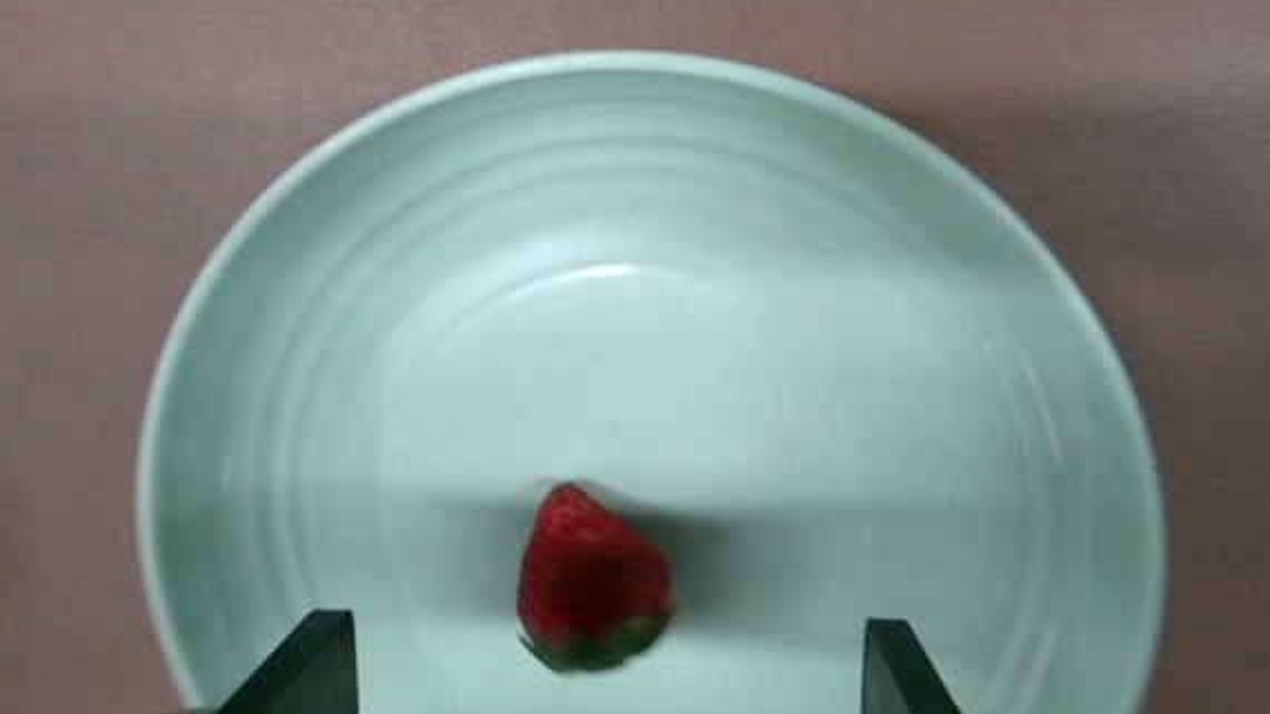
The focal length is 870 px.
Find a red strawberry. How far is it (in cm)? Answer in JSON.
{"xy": [592, 603], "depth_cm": 16.8}
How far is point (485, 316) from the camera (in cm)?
18.0
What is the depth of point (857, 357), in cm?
17.4
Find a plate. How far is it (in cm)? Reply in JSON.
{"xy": [681, 285], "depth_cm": 17.5}
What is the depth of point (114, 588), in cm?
20.9
